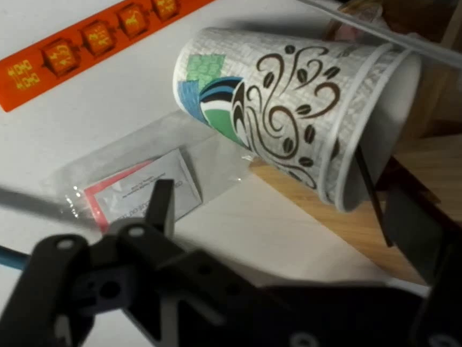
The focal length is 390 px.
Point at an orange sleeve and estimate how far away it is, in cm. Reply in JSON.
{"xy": [121, 36], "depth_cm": 26.2}
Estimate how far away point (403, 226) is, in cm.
14.5
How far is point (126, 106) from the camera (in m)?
0.26
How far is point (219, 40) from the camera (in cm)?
23.1
